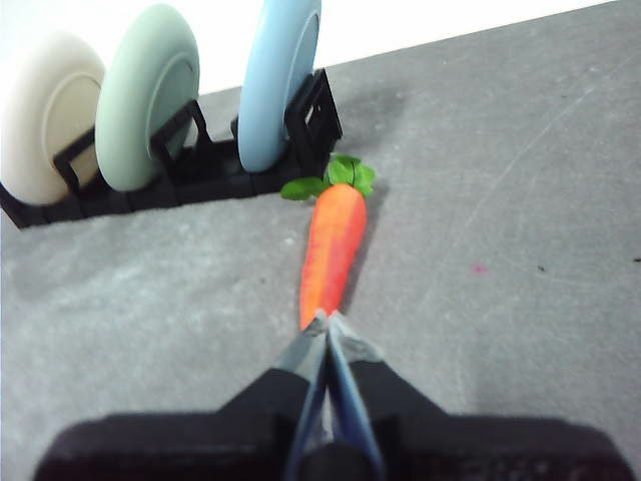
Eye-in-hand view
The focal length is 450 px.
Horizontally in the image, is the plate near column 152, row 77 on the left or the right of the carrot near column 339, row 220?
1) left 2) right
1
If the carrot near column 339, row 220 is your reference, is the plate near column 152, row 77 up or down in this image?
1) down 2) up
2
